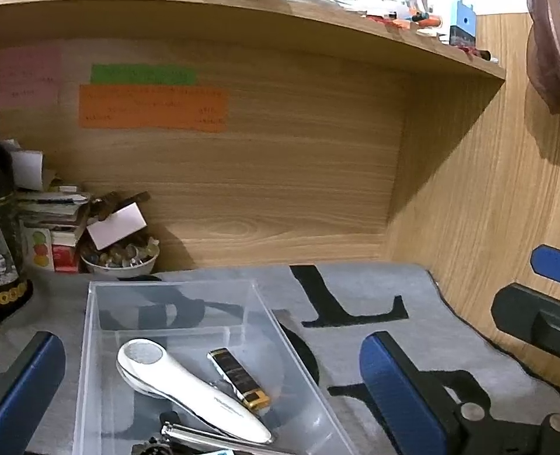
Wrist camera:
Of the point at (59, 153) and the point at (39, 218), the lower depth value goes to the point at (39, 218).
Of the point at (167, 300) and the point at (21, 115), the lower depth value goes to the point at (167, 300).
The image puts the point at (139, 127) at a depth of 18 inches.
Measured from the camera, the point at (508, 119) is 15 inches away.
